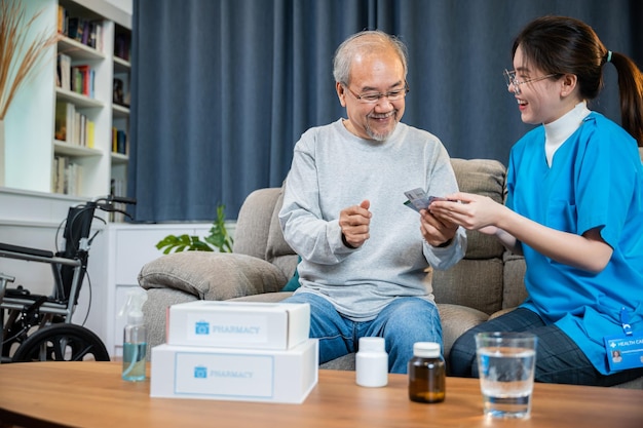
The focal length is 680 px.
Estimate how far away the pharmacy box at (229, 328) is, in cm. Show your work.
Opposite edges: (167, 321), (309, 327)
Physical span: about 21.5 cm
Span in pixels = sqrt((309 - 167)^2 + (327 - 321)^2) = 142 px
Distance from the camera = focal length * physical span / span in pixels = 680 * 21.5 / 142 = 103.0 cm
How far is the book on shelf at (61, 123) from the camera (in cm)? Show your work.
Opposite edges: (61, 101), (60, 140)
Physical span: about 23.2 cm
Span in pixels = sqrt((61 - 60)^2 + (140 - 101)^2) = 39 px
Distance from the camera = focal length * physical span / span in pixels = 680 * 23.2 / 39 = 404.5 cm
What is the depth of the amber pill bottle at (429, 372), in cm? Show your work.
Opposite edges: (427, 341), (426, 403)
Physical span: about 9.1 cm
Span in pixels = sqrt((427 - 426)^2 + (403 - 341)^2) = 62 px
Distance from the camera = focal length * physical span / span in pixels = 680 * 9.1 / 62 = 99.8 cm
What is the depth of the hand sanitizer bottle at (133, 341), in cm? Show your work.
Opposite edges: (135, 290), (133, 381)
Physical span: about 15.8 cm
Span in pixels = sqrt((135 - 133)^2 + (381 - 290)^2) = 91 px
Distance from the camera = focal length * physical span / span in pixels = 680 * 15.8 / 91 = 118.1 cm
